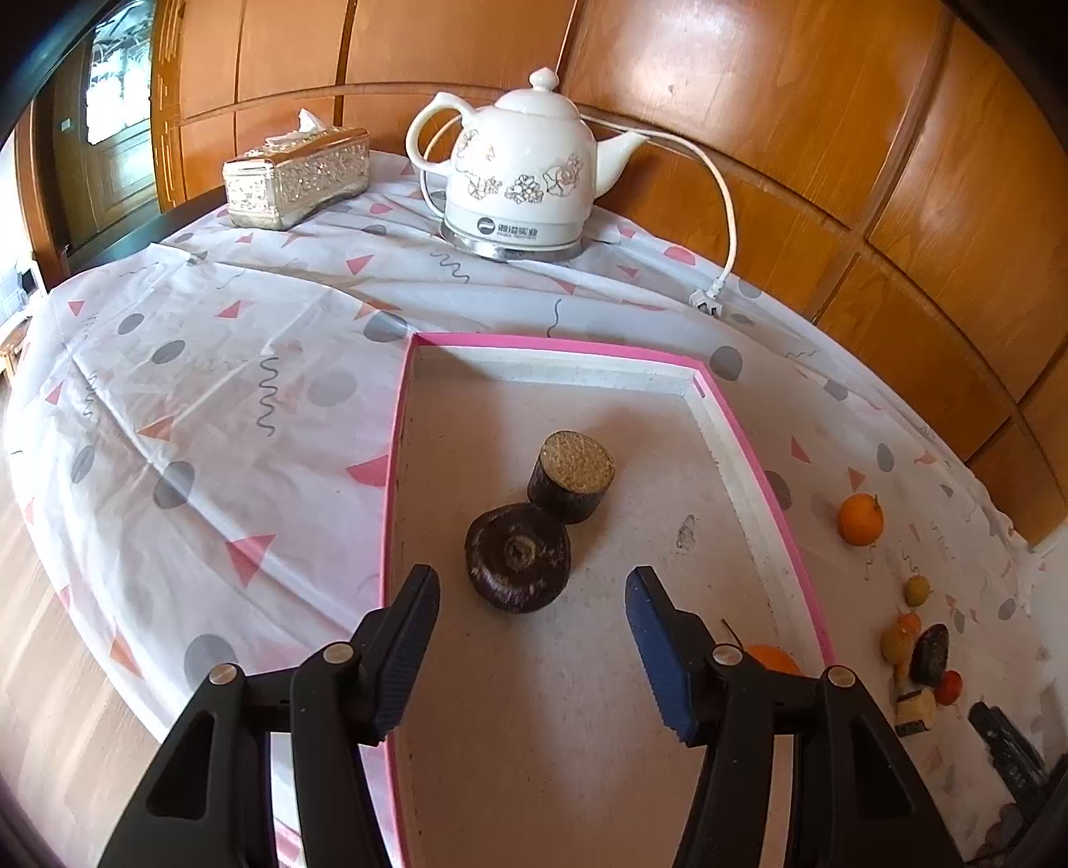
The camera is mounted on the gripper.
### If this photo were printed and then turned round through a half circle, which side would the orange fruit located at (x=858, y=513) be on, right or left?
Left

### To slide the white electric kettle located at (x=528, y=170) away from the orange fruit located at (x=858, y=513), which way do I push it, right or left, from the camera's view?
Left

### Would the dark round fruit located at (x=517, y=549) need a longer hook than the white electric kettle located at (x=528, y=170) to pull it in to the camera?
No

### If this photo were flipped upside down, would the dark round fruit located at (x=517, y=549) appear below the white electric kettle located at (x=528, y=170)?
No

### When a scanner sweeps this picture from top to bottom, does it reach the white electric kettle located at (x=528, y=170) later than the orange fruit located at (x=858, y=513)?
No

